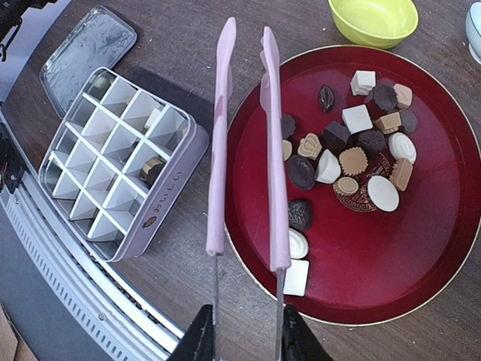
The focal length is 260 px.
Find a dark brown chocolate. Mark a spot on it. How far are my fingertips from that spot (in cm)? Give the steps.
Where the fingertips would meet: pixel (248, 315), depth ≈ 9.2 cm
Dark brown chocolate: pixel (301, 169), depth ≈ 24.6 cm
Ahead = object depth - fingertip depth = 24.6 - 9.2 = 15.4 cm
Right of the fingertips ≈ 5.5 cm
Down from the fingertips ≈ -6.3 cm
Distance = sqrt(ahead^2 + right^2 + down^2) = sqrt(15.4^2 + 5.5^2 + (-6.3)^2) = 17.5 cm
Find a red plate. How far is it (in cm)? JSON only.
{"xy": [379, 263], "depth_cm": 23.4}
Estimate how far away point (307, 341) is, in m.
0.063
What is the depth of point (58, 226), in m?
0.318
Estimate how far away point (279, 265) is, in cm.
8.1
